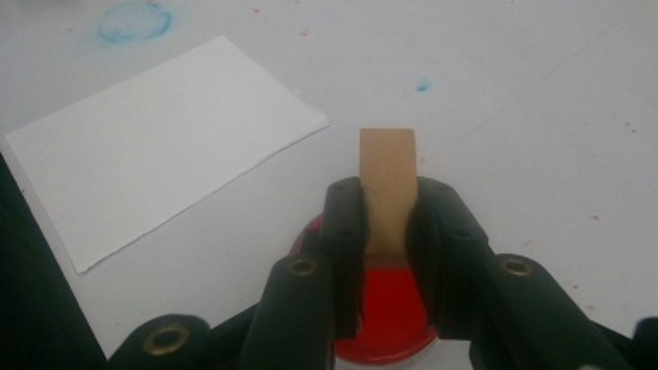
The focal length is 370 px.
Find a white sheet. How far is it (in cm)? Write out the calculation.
Position in the image: (156, 129)
Edges: (36, 207), (263, 70)
Apparent size = sqrt((263 - 36)**2 + (207 - 70)**2) = 265 px
Real size ~ 14.8 cm
Depth = focal length * real size / apparent size = 370 * 14.8 / 265 = 20.7 cm
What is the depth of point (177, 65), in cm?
24.4
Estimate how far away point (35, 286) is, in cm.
17.4
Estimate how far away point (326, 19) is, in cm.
27.6
